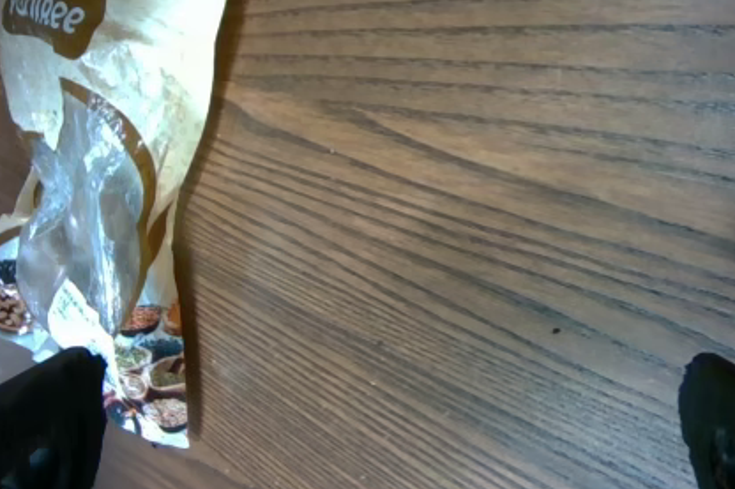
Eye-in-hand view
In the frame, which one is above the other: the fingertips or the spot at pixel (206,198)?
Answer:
The spot at pixel (206,198) appears above the fingertips in the frame.
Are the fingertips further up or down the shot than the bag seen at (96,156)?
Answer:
In the shot, the fingertips appear further down.
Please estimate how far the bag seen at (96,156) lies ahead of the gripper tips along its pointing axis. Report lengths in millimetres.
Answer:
About 113 mm along the axis.
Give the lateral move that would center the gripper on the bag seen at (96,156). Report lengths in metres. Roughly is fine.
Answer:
Around 0.11 m left.
